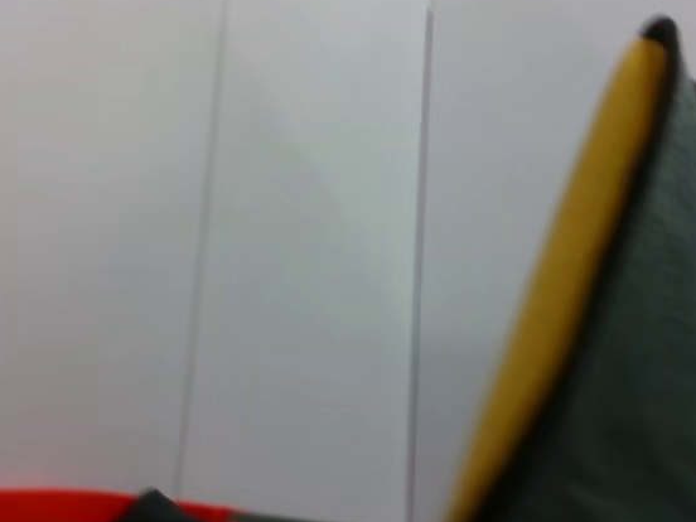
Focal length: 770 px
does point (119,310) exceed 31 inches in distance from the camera Nope
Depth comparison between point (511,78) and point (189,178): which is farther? Point (511,78)
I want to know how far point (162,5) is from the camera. 26 inches
